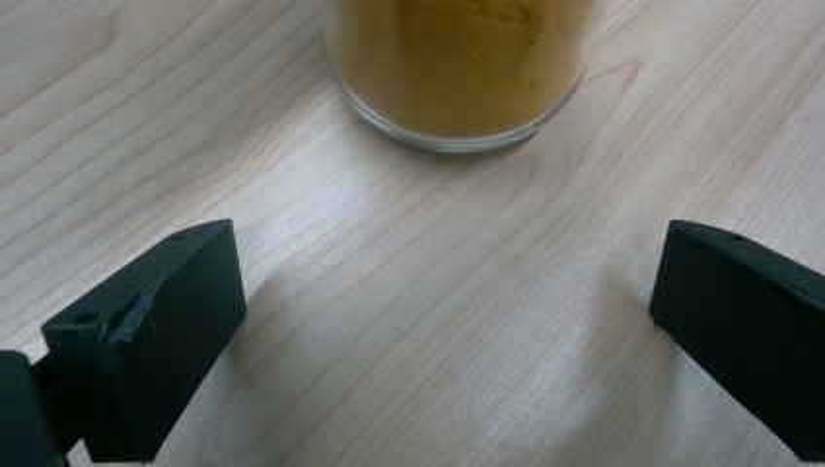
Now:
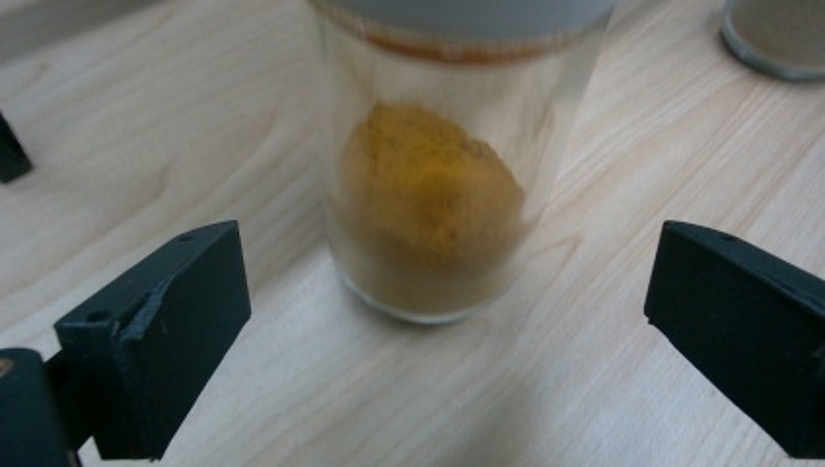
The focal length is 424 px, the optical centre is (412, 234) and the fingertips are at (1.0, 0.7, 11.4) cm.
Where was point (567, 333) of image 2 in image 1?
[636, 166]
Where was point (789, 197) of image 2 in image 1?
out of view
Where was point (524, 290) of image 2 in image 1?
[578, 122]
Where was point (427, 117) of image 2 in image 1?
out of view
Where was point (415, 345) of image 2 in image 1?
[450, 186]
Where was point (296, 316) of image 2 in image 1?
[297, 164]
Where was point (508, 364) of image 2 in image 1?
[568, 204]
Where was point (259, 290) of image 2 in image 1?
[245, 141]
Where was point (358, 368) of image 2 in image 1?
[380, 218]
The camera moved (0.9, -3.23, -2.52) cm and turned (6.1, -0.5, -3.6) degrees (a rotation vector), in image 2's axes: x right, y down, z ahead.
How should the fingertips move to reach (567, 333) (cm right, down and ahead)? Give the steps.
In image 1: (636, 166)
Lens distortion: small
Corrected for the turn = (636, 166) rotated by (-6.1, 0.5, 3.6) degrees = (641, 226)
Disparity in y = 226 - 333 = -107 px
Pixels from centre = 226 - 234 = -8 px
Depth = (focal length · move down - pixels from centre · move ahead) / disparity = (424 · (-3.23) - (-8) · (-2.52)) / (-107) = (-1369.52 - 20.16) / (-107) = -1389.68 / (-107) = 13.0 cm
Right of the camera = (x - centre x) · depth / focal length = (567 - 412) · 13.0 / 424 = 4.8 cm
Down from the camera = (y - centre y) · depth / focal length = (333 - 234) · 13.0 / 424 = 3.0 cm
From the fingertips = (right, down, depth) - fingertips = (4.8, 3.0, 13.0) - (1.0, 0.7, 11.4) = (3.8, 2.3, 1.6) cm
Between the fingers? no
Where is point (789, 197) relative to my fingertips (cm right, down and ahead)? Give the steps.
In image 1: out of view, so can't triangulate
Estimated depth ≈ 15.5 cm
Right of the camera = (x - centre x) · depth / focal length = (789 - 412) · 15.5 / 424 = 13.8 cm
Down from the camera = (y - centre y) · depth / focal length = (197 - 234) · 15.5 / 424 = -1.4 cm
From the fingertips = (right, down, depth) - fingertips = (13.8, -1.4, 15.5) - (1.0, 0.7, 11.4) = (12.8, -2.1, 4.1) cm
Between the fingers? no
